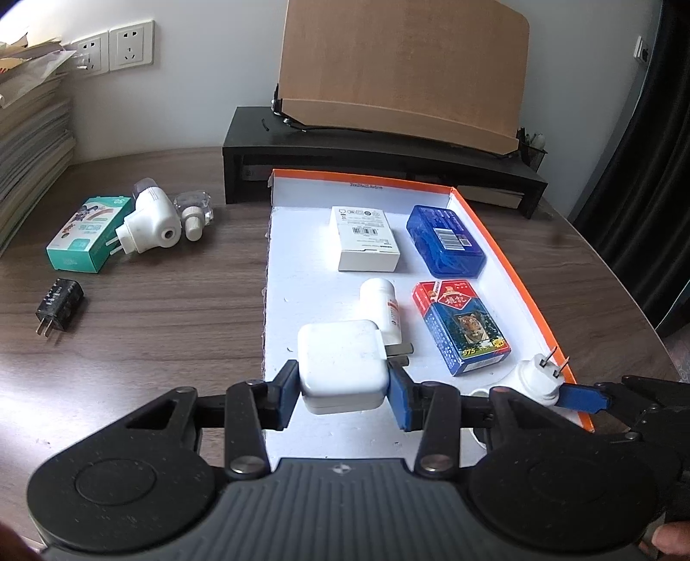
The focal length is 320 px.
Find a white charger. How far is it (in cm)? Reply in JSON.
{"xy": [341, 357], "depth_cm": 14.2}
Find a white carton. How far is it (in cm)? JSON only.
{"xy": [362, 234], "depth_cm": 31.4}
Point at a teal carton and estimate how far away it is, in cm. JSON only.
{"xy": [77, 248], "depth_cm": 23.8}
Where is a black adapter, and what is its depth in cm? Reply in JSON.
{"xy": [68, 298], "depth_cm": 21.3}
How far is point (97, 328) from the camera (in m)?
0.22
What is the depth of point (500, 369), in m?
0.26
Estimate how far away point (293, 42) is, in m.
0.32
